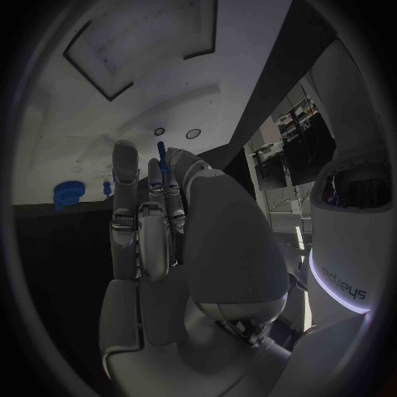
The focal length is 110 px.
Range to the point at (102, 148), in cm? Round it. about 10 cm
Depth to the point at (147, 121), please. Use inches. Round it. about 4 in
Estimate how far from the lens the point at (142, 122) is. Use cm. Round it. about 9 cm
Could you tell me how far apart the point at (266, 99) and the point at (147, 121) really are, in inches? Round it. about 6 in
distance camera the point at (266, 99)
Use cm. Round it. about 12 cm
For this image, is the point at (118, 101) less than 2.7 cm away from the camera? no
